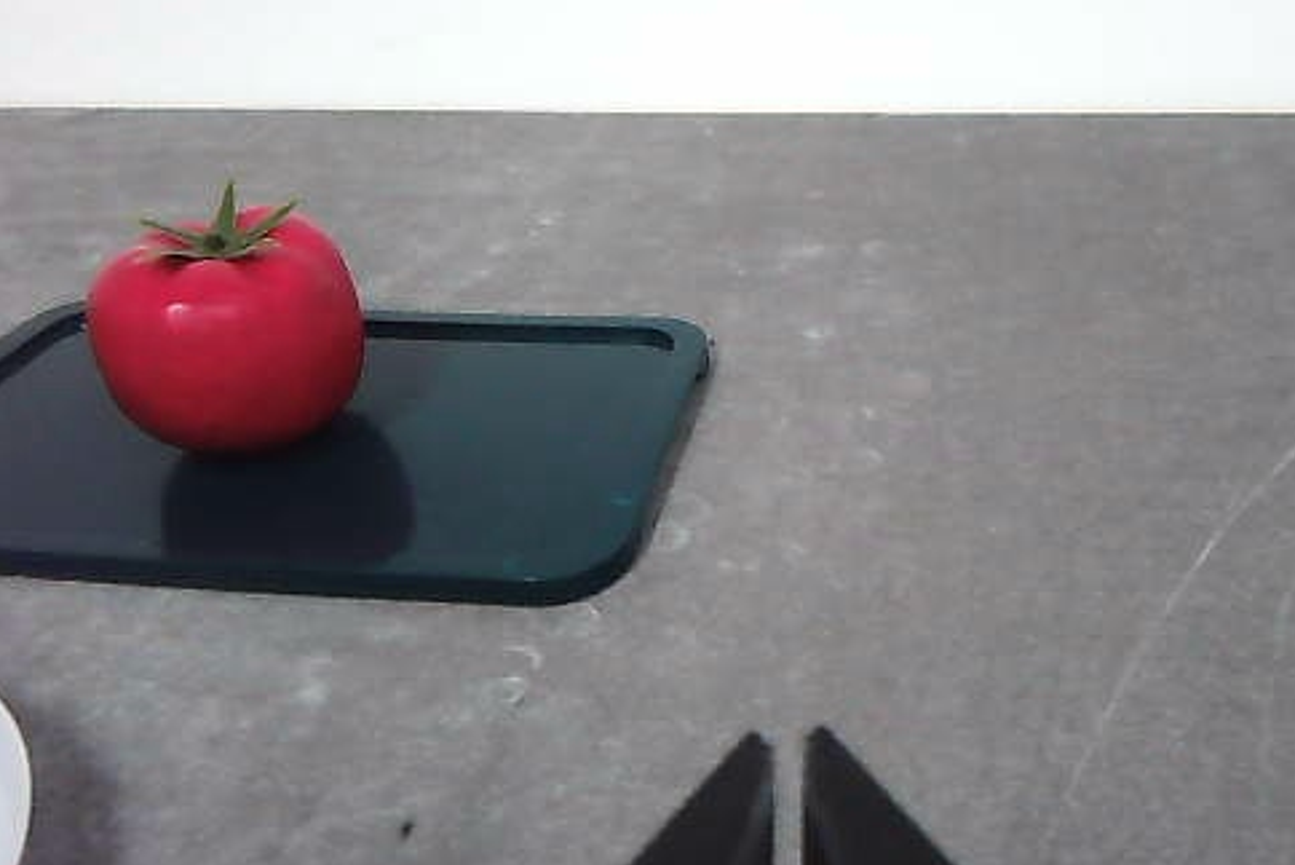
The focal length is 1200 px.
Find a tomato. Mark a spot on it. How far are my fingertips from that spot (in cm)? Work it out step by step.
Where the fingertips would meet: pixel (790, 771), depth ~ 12.3 cm
Tomato: pixel (228, 338), depth ~ 35.8 cm
Ahead = object depth - fingertip depth = 35.8 - 12.3 = 23.5 cm
Right of the fingertips ~ -16.4 cm
Down from the fingertips ~ -7.2 cm
Straight-line distance = sqrt(ahead**2 + right**2 + down**2) = sqrt(23.5**2 + (-16.4)**2 + (-7.2)**2) = 29.5 cm
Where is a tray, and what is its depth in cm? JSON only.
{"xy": [493, 475], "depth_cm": 37.8}
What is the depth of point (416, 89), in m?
0.711
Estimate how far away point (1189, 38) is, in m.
0.647
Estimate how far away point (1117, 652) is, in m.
0.307
